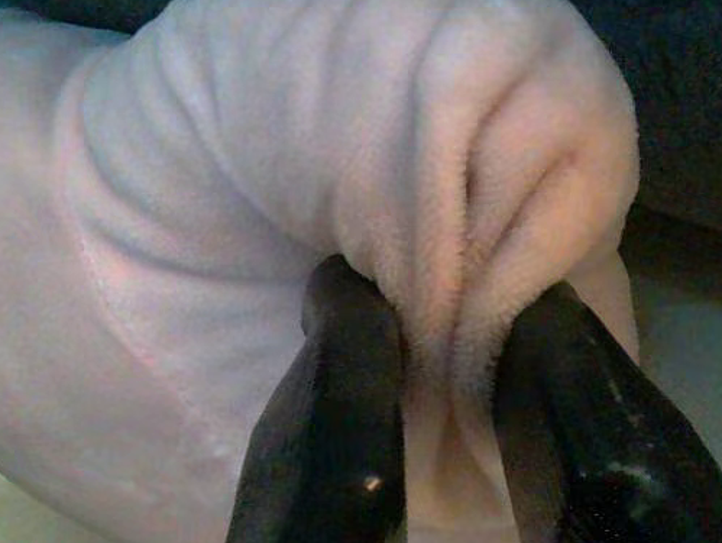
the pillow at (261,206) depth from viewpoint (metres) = 0.097
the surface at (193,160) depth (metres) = 0.102
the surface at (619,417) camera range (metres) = 0.063
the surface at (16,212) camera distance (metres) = 0.123
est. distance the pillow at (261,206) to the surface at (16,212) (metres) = 0.063
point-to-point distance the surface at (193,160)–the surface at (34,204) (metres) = 0.044
